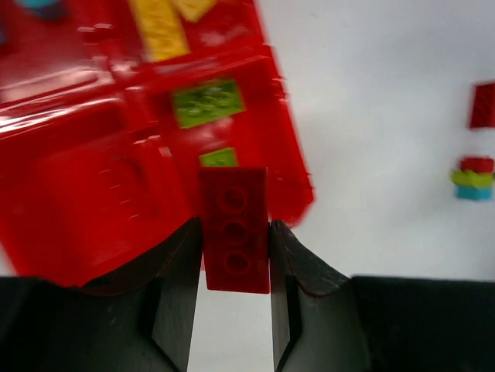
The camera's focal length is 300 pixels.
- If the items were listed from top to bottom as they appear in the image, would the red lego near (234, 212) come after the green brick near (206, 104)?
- Yes
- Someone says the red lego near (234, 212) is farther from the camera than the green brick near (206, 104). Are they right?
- No
